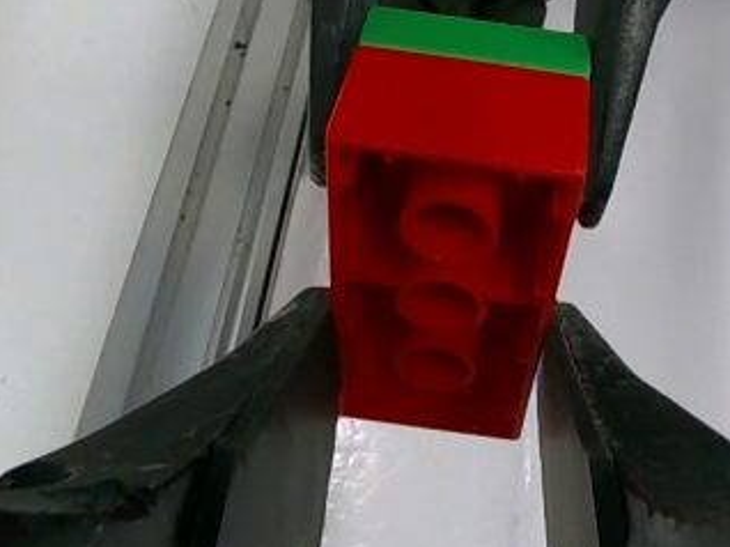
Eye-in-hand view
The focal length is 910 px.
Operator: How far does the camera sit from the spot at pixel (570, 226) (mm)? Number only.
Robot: 112
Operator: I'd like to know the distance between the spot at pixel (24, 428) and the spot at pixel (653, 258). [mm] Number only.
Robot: 374
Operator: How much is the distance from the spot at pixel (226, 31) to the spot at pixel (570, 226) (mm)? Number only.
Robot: 414
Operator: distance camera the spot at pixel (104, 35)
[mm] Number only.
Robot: 461
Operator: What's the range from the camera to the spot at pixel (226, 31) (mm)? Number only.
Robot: 494
